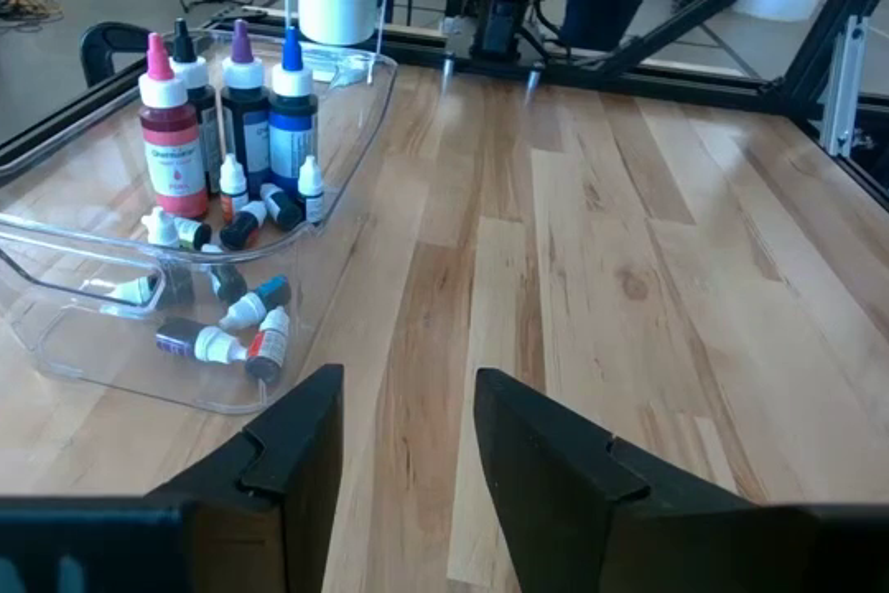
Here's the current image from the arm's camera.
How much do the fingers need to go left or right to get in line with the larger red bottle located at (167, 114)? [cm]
left by 13.8 centimeters

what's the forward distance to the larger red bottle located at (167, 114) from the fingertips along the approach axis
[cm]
25.4 centimeters

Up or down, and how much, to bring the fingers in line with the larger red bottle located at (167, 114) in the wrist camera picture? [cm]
up by 5.2 centimeters

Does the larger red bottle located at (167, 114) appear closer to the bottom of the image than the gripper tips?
no

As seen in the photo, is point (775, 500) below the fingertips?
yes

